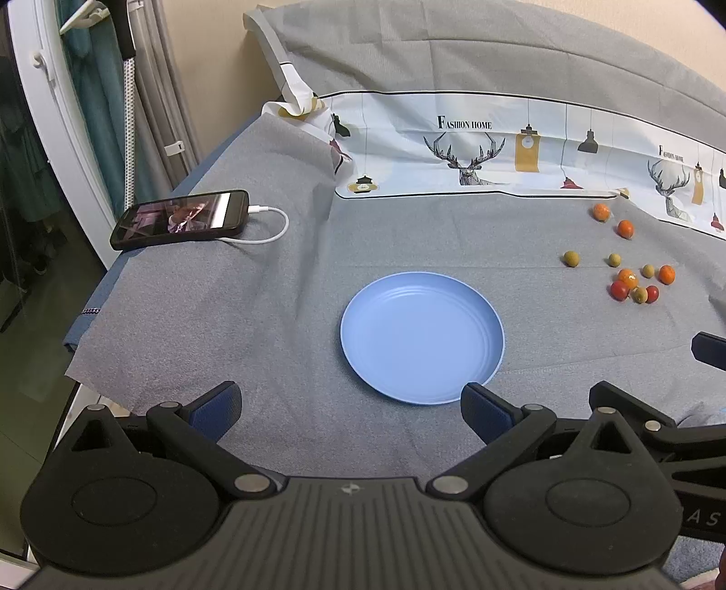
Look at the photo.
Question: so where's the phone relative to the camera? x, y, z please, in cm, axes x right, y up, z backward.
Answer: -15.8, 9.4, -33.3

